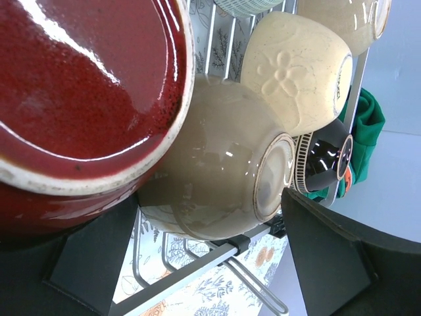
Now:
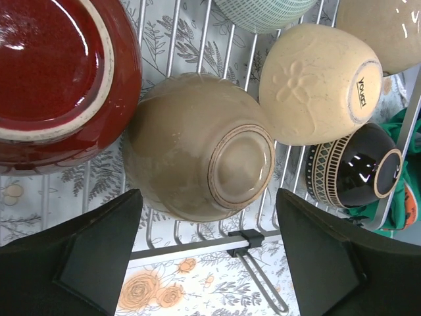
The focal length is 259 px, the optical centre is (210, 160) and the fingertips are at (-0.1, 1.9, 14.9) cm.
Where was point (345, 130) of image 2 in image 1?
[325, 122]
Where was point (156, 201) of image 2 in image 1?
[169, 223]
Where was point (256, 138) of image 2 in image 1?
[283, 145]
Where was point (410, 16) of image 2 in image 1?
[361, 6]
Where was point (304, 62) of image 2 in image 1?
[292, 52]
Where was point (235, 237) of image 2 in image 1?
[223, 246]
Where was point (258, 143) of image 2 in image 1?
[283, 149]
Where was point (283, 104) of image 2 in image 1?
[269, 97]
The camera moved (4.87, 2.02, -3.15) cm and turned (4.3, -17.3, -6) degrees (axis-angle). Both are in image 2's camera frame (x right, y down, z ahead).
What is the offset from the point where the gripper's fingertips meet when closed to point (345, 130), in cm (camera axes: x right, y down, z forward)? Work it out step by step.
In image 1: (325, 122)
Lens distortion: small
Without the rotation = (325, 122) rotated by (-4.3, 17.3, 6) degrees = (439, 155)
Parallax in x = 439 − 345 = 94 px
Pixels from centre = 439 − 210 = 229 px
Depth = (focal length × move right − pixels from centre × move ahead) ÷ parallax = (259 × 4.87 − 229 × (-3.15)) ÷ 94 = (1261.33 − (-721.35)) ÷ 94 = 1982.68 ÷ 94 = 21.1 cm
Right of the camera = (x − centre x) × depth ÷ focal length = (345 − 210) × 21.1 ÷ 259 = 11.0 cm
Down from the camera = (y − centre y) × depth ÷ focal length = (130 − 160) × 21.1 ÷ 259 = -2.4 cm
From the fingertips = (right, down, depth) − fingertips = (11.0, -2.4, 21.1) − (-0.1, 1.9, 14.9) = (11.1, -4.3, 6.2) cm
Between the fingers? no
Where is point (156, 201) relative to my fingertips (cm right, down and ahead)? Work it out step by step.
In image 1: (169, 223)
Lens distortion: small
Without the rotation = (169, 223) rotated by (-4.3, 17.3, 6) degrees = (240, 243)
Parallax in x = 240 − 156 = 84 px
Pixels from centre = 240 − 210 = 30 px
Depth = (focal length × move right − pixels from centre × move ahead) ÷ parallax = (259 × 4.87 − 30 × (-3.15)) ÷ 84 = (1261.33 − (-94.5)) ÷ 84 = 1355.83 ÷ 84 = 16.1 cm
Right of the camera = (x − centre x) × depth ÷ focal length = (156 − 210) × 16.1 ÷ 259 = -3.4 cm
Down from the camera = (y − centre y) × depth ÷ focal length = (201 − 160) × 16.1 ÷ 259 = 2.5 cm
From the fingertips = (right, down, depth) − fingertips = (-3.4, 2.5, 16.1) − (-0.1, 1.9, 14.9) = (-3.3, 0.6, 1.2) cm
Between the fingers? maybe
